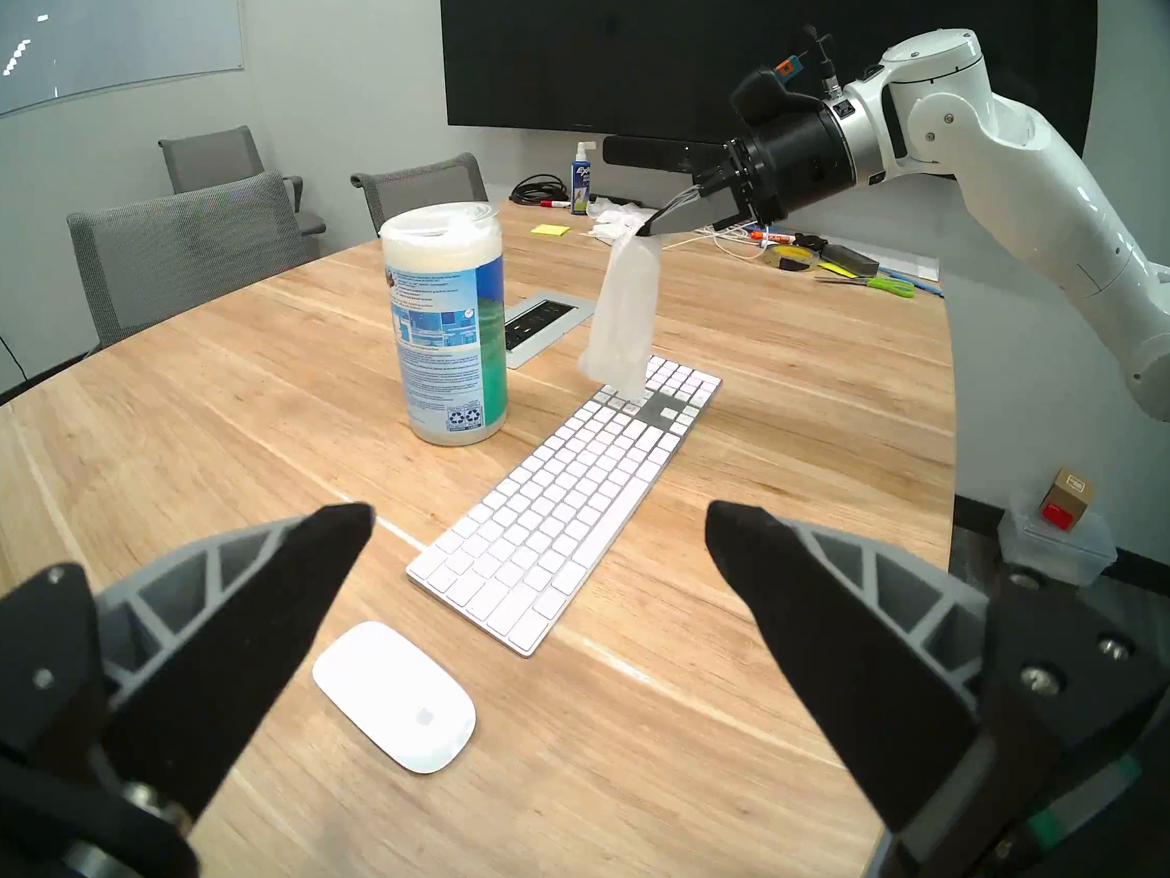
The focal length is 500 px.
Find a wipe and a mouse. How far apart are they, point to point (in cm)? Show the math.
Wipe: pixel (623, 313), depth ~ 46.2 cm
Mouse: pixel (396, 699), depth ~ 27.6 cm
Gap in the image plane ~ 29.7 cm
Depth gap = 46.2 - 27.6 = 18.6 cm
Straight-line distance = sqrt(gap in the image plane**2 + depth gap**2) = sqrt(29.7**2 + 18.6**2) = 35.0 cm
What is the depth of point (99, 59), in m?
1.595
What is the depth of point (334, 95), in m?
1.931
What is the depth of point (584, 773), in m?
0.257
